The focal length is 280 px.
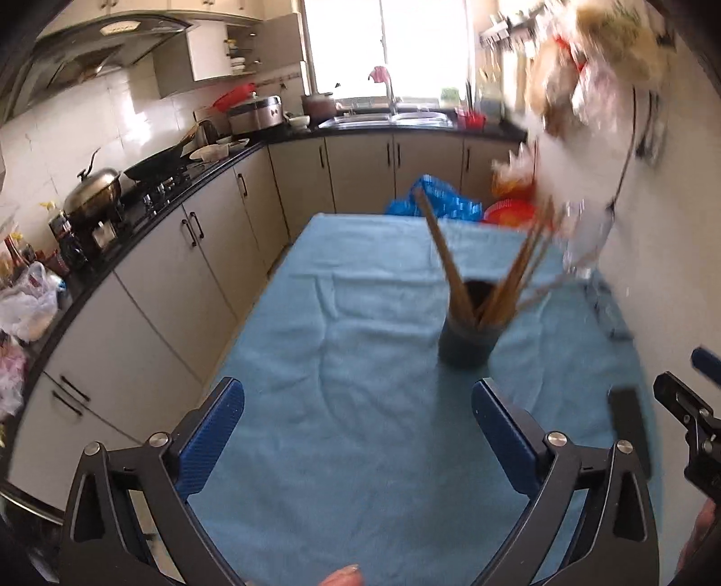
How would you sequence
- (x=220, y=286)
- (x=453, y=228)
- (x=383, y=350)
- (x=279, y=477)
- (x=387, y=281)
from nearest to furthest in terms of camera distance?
(x=279, y=477) → (x=383, y=350) → (x=387, y=281) → (x=453, y=228) → (x=220, y=286)

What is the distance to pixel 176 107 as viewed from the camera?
1.099 metres

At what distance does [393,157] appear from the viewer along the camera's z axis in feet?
4.315

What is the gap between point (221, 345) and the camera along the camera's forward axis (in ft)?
3.940

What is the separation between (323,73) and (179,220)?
1516 mm

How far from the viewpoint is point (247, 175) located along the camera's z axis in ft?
4.055

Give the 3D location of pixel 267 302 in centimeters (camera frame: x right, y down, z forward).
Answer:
(-15.5, 0.3, 45.5)

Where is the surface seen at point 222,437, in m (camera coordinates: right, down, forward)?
(-0.052, 0.052, 0.087)

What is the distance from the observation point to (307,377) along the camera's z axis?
13.83 inches

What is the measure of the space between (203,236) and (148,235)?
0.970 ft

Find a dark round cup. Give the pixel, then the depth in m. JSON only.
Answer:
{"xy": [468, 345], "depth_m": 0.299}

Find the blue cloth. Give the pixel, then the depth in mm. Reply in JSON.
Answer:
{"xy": [360, 450], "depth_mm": 279}

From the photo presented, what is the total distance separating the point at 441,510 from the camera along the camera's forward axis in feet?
0.720

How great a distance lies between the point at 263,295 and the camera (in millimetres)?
468

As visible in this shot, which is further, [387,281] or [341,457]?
[387,281]

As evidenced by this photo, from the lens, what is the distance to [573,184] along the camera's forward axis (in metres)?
0.688

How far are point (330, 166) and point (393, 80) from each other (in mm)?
848

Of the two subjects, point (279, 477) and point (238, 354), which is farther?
point (238, 354)

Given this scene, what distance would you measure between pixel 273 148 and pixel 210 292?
0.897 meters
